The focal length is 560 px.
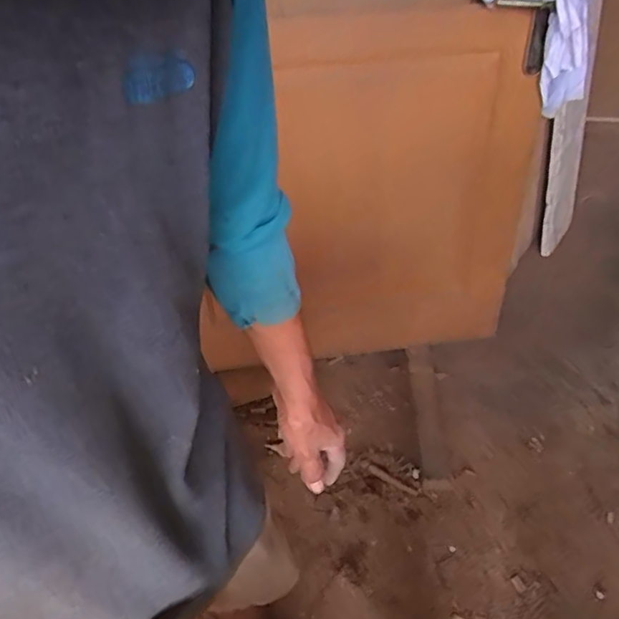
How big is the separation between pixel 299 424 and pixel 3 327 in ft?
1.332

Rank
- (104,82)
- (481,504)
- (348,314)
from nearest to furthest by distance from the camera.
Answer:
1. (104,82)
2. (481,504)
3. (348,314)

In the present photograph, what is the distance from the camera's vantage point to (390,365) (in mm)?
1515

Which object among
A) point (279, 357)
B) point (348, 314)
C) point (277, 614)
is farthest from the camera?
point (348, 314)

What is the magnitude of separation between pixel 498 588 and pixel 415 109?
43.68 inches

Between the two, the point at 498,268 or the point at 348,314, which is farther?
the point at 348,314

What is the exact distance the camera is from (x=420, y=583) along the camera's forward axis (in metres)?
1.187

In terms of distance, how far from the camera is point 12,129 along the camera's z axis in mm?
183

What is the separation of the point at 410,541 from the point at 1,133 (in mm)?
1251

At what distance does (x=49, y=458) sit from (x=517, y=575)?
118.8 cm

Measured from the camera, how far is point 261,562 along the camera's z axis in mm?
615

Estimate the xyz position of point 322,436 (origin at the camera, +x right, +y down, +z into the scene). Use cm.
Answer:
(1.4, 13.6, 59.9)

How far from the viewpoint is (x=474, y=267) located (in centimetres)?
135.4

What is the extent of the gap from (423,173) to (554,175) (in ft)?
1.676

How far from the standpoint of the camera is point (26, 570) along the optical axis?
310 millimetres

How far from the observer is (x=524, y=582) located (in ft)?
3.889

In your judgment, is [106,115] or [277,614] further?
[277,614]

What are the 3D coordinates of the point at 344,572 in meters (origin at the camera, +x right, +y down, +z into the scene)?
(0.075, 0.560, 1.197)

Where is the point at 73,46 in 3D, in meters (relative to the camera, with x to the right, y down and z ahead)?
(-0.083, -0.092, 0.196)

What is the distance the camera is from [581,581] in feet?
3.909

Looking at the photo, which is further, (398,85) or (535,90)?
(398,85)

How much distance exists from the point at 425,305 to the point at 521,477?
47.1 cm

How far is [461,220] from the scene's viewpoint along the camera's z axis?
52.81 inches
